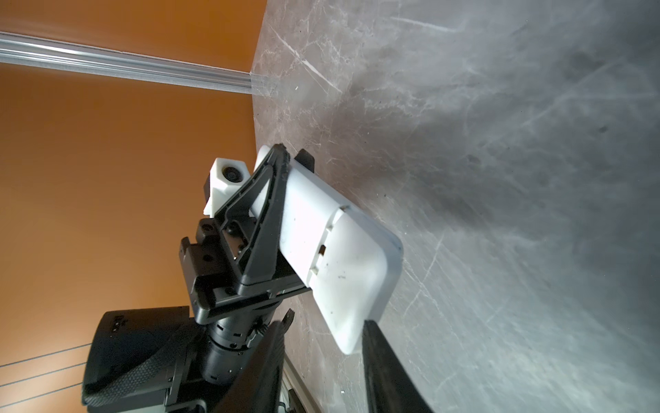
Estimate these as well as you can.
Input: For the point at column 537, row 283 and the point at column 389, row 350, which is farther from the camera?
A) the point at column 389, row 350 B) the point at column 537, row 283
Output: B
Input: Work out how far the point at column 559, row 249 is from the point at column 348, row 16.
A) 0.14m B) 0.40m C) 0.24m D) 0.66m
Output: C
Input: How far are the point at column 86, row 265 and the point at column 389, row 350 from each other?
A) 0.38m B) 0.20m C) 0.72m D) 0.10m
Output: C
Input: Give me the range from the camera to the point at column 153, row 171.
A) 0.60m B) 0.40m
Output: A
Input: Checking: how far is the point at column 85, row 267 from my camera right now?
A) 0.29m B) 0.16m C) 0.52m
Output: C
